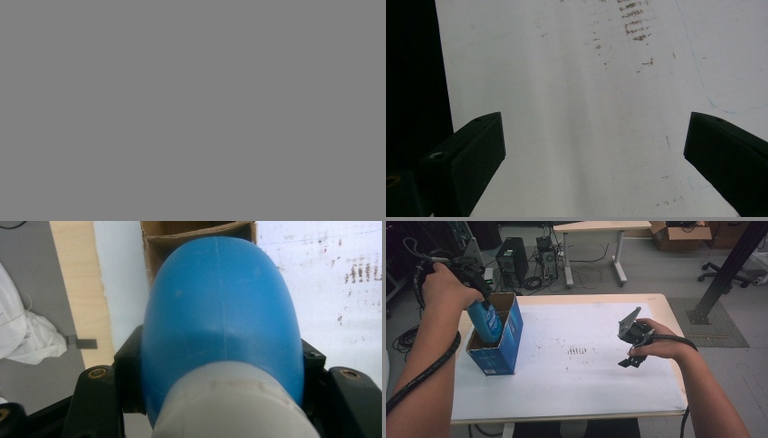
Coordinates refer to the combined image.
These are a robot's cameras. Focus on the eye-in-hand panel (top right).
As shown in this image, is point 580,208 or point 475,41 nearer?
point 580,208

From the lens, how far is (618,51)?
0.790ft

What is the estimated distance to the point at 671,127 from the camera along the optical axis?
231 mm

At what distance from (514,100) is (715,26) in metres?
0.27

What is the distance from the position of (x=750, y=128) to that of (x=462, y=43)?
0.36 m

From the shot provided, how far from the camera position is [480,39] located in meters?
0.23

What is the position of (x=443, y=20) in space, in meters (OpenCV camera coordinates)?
(-0.161, -0.107, 0.236)

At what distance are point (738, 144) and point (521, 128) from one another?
0.20 metres

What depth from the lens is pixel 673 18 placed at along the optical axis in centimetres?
25.0

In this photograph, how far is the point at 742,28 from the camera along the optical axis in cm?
25.2

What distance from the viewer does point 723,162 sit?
0.245ft

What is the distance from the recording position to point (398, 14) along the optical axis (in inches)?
13.14

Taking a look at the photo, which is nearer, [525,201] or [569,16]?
[525,201]

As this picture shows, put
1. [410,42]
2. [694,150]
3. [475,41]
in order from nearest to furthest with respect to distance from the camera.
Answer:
1. [694,150]
2. [475,41]
3. [410,42]

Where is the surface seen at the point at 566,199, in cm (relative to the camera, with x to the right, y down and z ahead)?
(-1.1, 10.0, 21.5)

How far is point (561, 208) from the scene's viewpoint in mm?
213

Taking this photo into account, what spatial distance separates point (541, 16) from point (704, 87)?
219 millimetres
